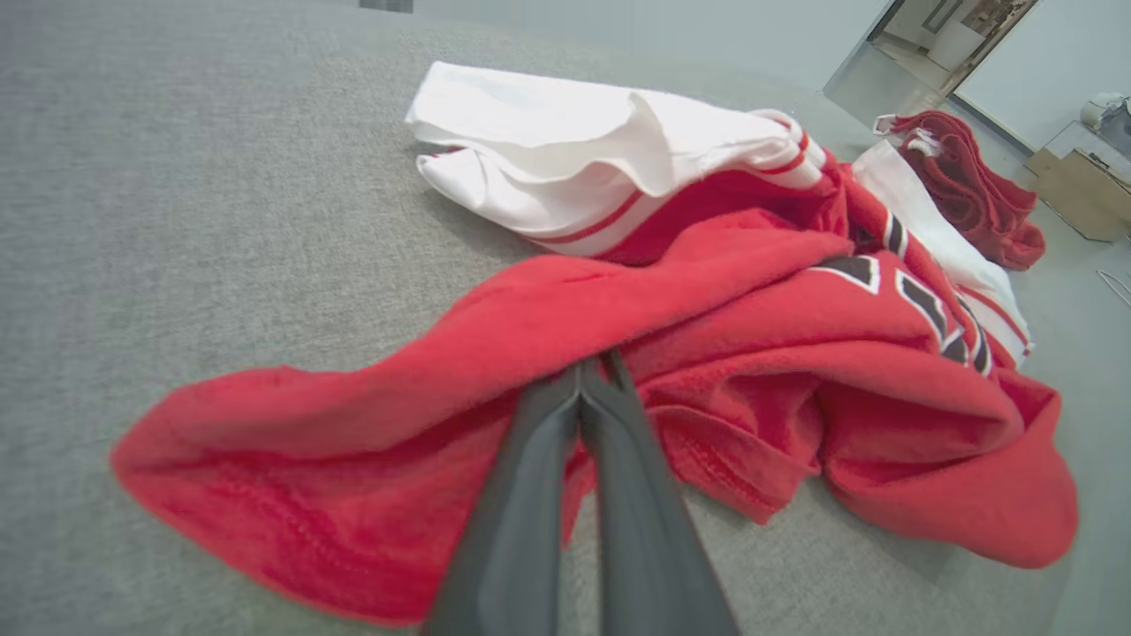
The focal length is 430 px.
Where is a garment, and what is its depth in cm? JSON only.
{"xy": [983, 201], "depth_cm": 31.1}
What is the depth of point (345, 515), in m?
0.092
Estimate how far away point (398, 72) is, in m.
0.210
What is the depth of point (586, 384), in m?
0.082
